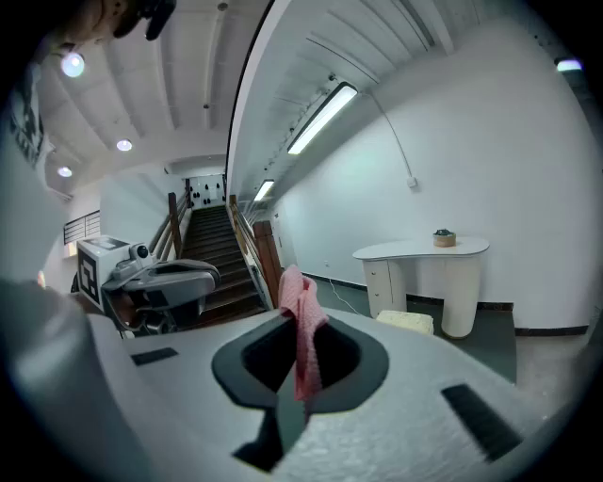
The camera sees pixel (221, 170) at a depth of 5835 millimeters.
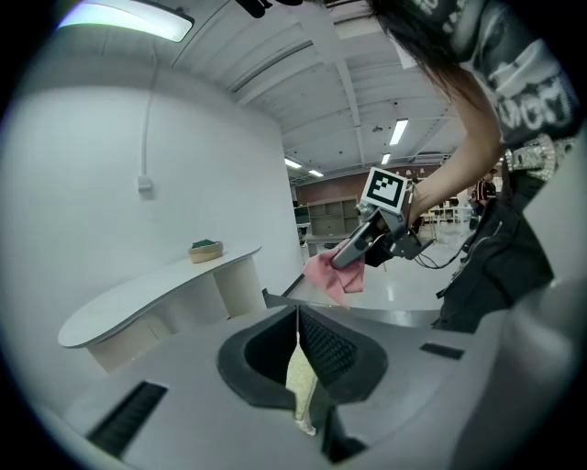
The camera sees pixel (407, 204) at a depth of 196 millimeters.
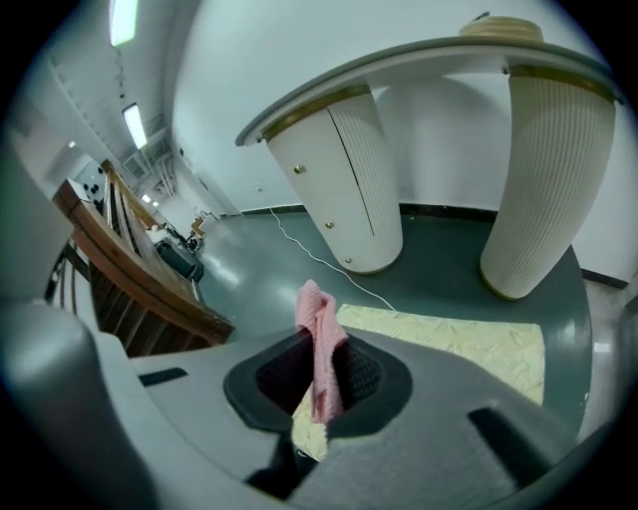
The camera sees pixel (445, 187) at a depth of 636 millimeters.
